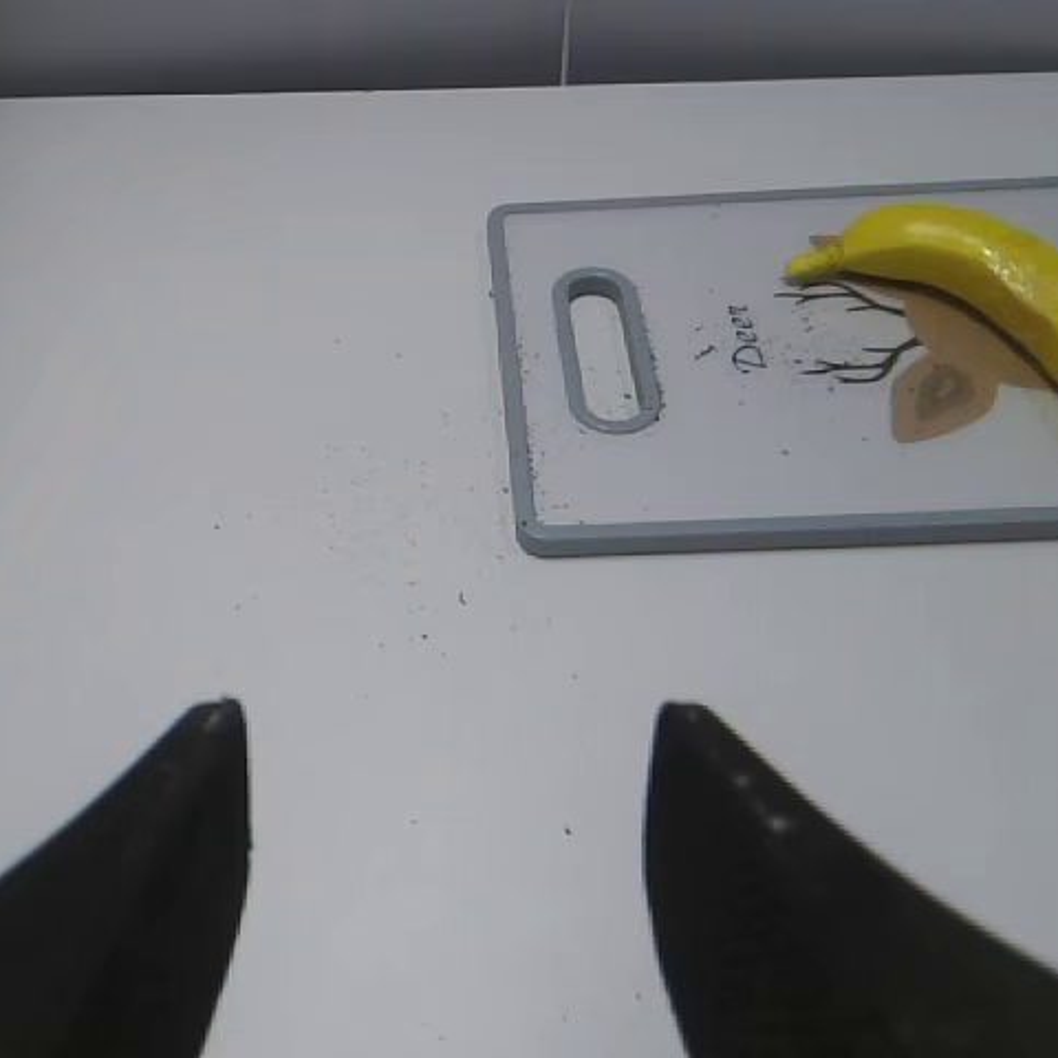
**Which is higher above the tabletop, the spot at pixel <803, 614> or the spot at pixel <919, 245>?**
the spot at pixel <919, 245>

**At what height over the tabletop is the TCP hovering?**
0.231 m

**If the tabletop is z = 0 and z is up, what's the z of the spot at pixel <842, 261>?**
0.018 m

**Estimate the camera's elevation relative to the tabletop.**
0.343 m

